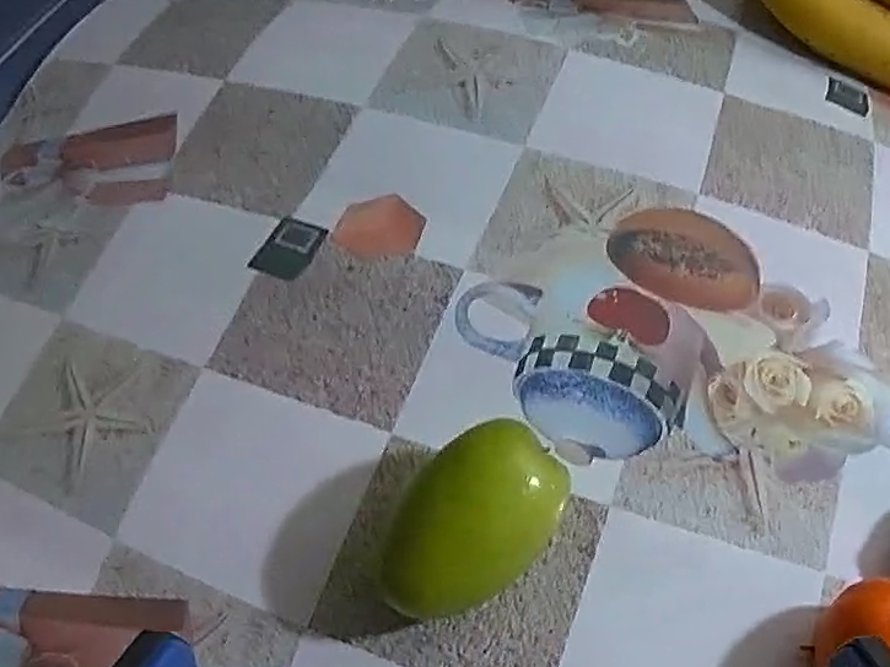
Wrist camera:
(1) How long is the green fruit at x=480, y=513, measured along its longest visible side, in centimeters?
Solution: Around 5.4 cm long.
